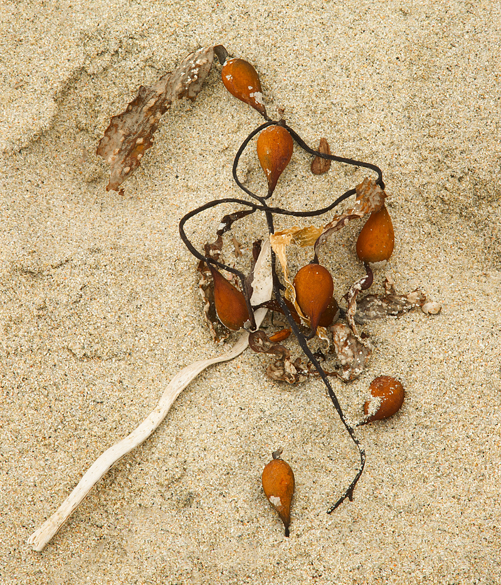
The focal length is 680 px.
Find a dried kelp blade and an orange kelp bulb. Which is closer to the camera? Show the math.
Dried kelp blade: pixel (149, 114), depth ~ 41.7 cm
Orange kelp bulb: pixel (279, 487), depth ~ 36.2 cm
Compare the depths: 36.2 < 41.7
Closer to the camera: orange kelp bulb
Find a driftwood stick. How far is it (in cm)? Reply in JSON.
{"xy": [155, 414], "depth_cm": 38.1}
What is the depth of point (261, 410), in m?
0.39
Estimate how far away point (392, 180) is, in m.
0.41
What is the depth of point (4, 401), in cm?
38.2
